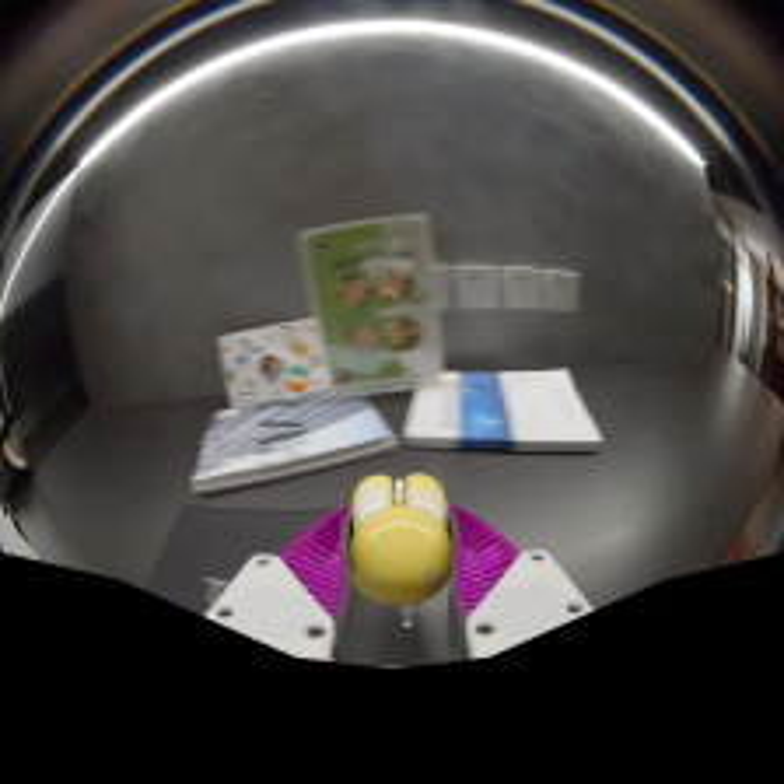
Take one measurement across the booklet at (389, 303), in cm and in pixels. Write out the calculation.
Actual span ≈ 19.9 cm
Edges: (317, 314), (431, 298)
Apparent span = √((431 - 317)² + (314 - 298)²) = 115 px
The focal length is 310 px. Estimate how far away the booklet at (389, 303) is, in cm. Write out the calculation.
Depth = focal length × actual span / apparent span = 310 × 19.9 / 115 = 53.6 cm
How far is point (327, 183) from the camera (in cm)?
47.0
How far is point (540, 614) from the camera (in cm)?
6.0
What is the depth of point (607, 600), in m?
0.18
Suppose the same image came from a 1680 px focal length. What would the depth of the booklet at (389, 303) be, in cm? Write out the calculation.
Depth = focal length × actual span / apparent span = 1680 × 19.9 / 115 = 290.7 cm
